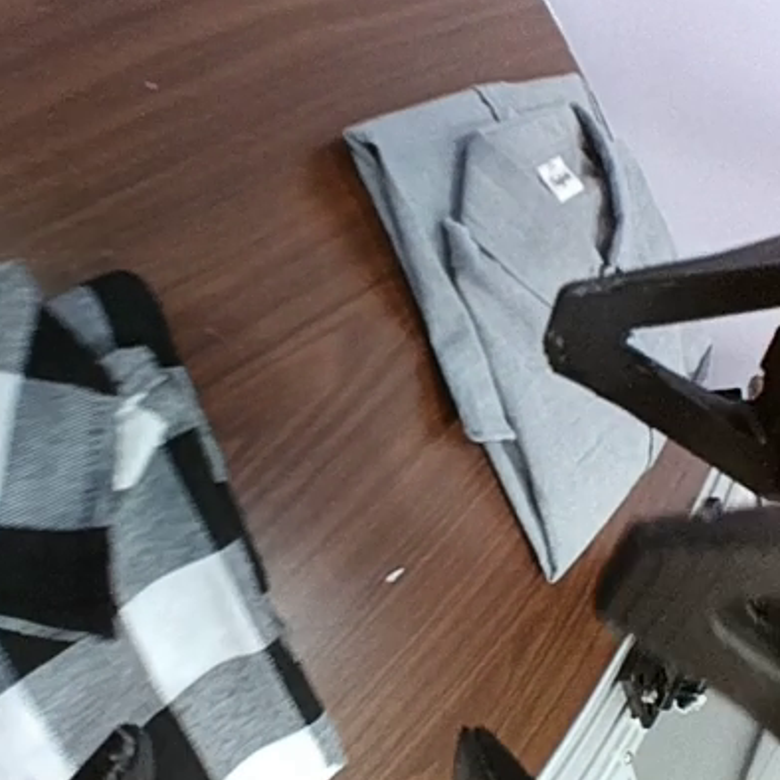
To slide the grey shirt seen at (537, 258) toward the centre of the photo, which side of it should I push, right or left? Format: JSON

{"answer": "right"}

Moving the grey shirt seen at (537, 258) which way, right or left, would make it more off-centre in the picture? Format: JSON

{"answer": "right"}

